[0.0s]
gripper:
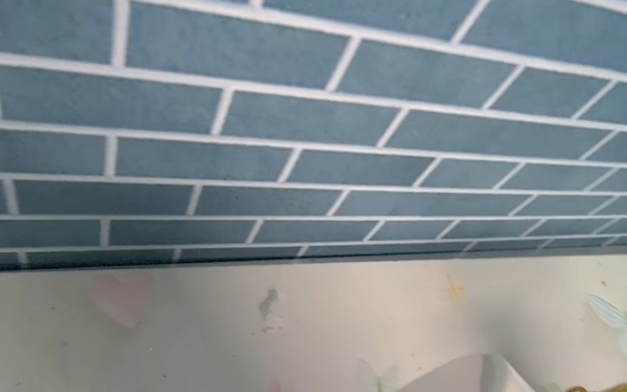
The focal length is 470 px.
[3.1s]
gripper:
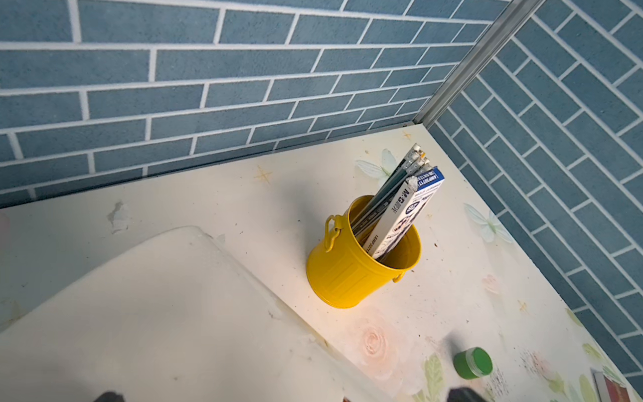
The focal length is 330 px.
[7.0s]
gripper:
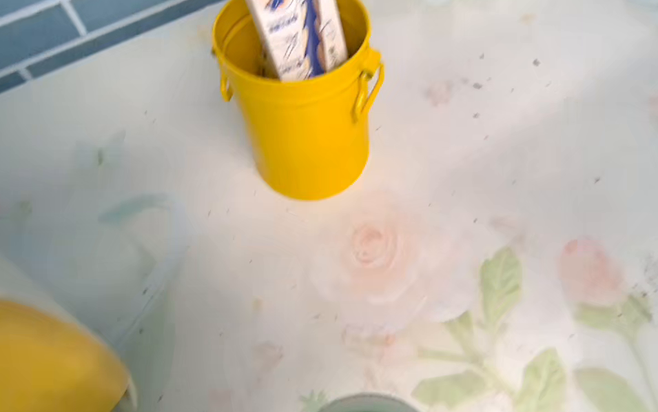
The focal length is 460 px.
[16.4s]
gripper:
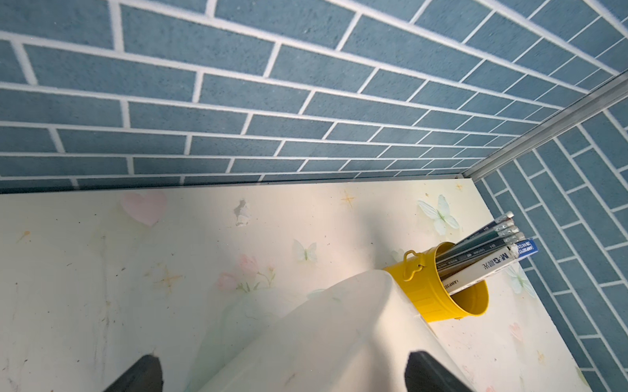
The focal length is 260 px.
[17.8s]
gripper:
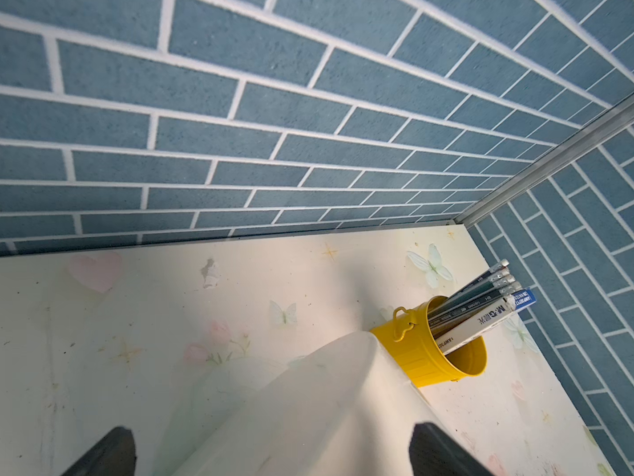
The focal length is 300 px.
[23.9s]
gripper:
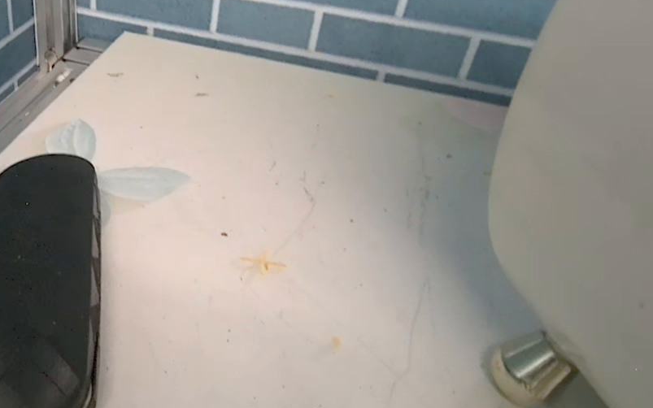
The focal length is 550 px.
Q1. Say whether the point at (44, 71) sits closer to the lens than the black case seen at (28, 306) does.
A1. no

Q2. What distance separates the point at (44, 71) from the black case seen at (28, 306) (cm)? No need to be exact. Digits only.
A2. 33

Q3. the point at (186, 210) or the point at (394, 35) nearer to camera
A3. point at (186, 210)

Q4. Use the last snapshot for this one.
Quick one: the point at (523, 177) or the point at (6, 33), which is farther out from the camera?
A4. point at (6, 33)

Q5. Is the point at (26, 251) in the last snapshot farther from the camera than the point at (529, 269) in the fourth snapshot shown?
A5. no

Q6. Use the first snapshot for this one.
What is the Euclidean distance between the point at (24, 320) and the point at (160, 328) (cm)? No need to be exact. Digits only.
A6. 10

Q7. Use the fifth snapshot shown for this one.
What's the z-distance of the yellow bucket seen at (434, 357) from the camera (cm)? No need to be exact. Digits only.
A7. 36

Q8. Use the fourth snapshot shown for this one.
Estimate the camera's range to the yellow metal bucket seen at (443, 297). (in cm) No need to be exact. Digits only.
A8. 35

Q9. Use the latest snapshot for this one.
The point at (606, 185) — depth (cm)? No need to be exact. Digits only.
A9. 20

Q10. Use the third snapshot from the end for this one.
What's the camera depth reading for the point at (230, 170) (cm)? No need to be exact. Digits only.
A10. 38

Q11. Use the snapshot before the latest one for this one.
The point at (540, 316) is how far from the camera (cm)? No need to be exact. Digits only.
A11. 75

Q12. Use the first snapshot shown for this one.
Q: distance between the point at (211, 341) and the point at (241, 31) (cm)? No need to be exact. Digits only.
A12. 22

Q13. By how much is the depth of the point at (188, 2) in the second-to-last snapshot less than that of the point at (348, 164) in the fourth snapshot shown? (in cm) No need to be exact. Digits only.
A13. 32

